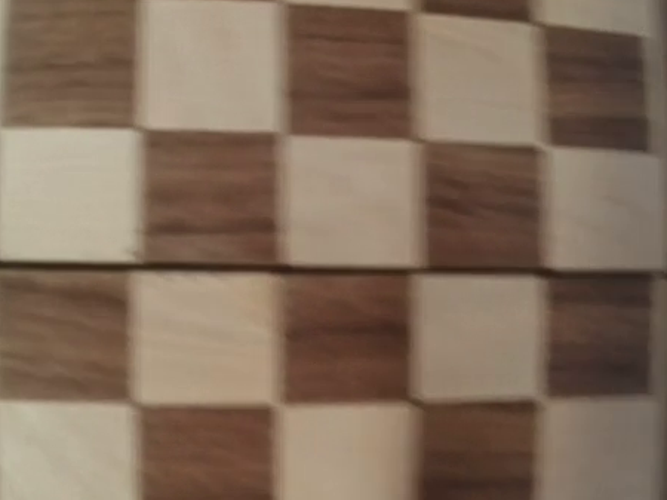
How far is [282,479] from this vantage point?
0.161m

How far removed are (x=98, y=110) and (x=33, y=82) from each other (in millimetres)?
16

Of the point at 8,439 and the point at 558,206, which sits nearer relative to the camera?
the point at 8,439

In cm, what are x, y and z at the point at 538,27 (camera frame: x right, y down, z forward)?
(4.9, -5.3, 17.5)

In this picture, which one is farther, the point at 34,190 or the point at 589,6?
the point at 589,6

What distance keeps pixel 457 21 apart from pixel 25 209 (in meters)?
0.106

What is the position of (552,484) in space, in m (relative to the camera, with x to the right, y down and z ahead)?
(0.052, 0.055, 0.173)

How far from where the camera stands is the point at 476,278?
0.170m

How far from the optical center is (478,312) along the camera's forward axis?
170mm

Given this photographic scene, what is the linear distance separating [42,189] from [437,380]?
0.096m

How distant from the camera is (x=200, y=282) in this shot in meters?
0.159

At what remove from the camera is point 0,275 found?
0.496 feet

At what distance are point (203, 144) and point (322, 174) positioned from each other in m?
0.026

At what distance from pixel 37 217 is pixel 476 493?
0.379 ft

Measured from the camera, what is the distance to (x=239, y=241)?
161 millimetres

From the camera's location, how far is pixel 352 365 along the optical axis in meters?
0.164

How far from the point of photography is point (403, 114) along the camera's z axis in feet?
0.551

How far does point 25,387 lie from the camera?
15.2 cm

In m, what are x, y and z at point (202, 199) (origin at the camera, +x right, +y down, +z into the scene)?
(-0.028, -0.011, 0.159)

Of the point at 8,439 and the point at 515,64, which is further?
the point at 515,64

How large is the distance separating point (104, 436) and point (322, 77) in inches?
3.59
